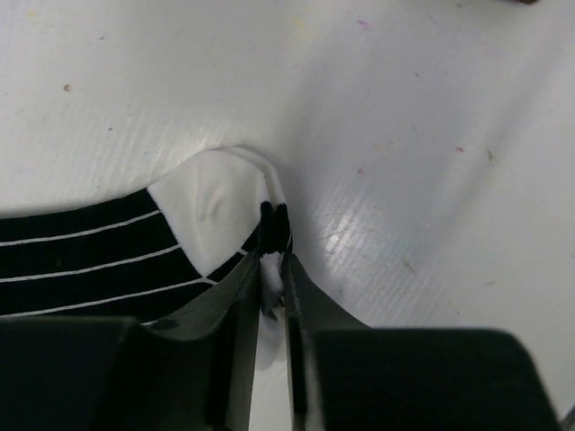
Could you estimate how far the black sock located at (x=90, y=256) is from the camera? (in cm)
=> 15.5 cm
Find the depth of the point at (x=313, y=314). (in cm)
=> 8.2 cm
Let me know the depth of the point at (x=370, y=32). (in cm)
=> 13.9 cm
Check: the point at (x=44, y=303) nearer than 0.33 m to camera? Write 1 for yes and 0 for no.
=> 1
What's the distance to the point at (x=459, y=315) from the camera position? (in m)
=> 0.166 m
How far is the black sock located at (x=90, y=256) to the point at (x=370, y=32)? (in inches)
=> 6.0 in
